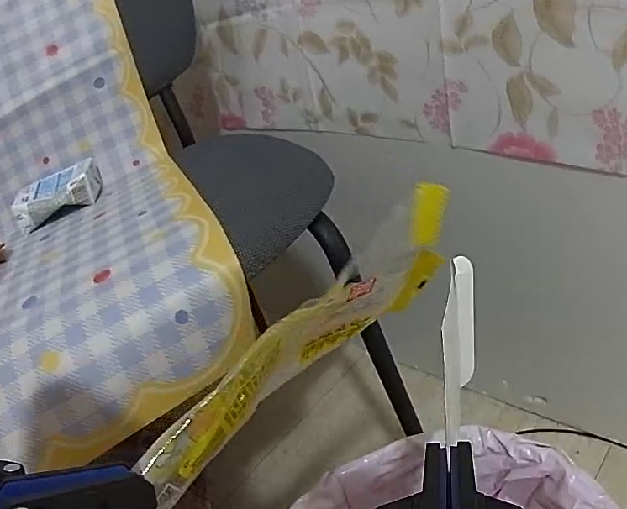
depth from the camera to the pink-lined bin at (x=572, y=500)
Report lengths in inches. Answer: 12.3 inches
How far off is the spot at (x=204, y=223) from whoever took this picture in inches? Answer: 15.1 inches
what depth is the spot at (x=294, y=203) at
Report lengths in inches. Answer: 15.7 inches
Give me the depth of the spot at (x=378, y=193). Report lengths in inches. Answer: 27.3 inches
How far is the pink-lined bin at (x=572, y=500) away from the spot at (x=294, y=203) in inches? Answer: 12.1 inches
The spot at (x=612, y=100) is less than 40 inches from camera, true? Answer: Yes
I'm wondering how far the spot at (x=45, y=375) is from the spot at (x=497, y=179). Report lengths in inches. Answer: 18.9 inches
